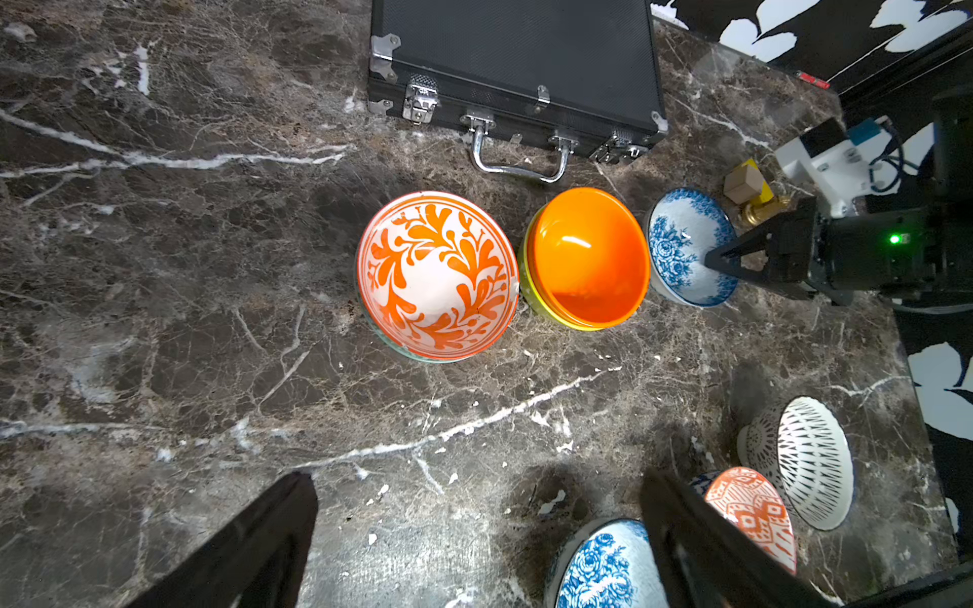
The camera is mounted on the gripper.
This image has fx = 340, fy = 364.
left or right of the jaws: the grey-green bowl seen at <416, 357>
left
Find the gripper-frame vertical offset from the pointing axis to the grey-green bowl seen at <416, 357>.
4.3 centimeters down
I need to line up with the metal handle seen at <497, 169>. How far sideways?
1.9 centimeters to the right
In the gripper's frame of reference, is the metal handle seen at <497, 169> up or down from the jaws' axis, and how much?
3.9 centimeters up
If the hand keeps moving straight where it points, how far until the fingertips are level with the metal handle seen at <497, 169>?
about 29.0 centimeters
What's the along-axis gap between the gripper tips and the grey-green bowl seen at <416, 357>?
about 11.4 centimeters
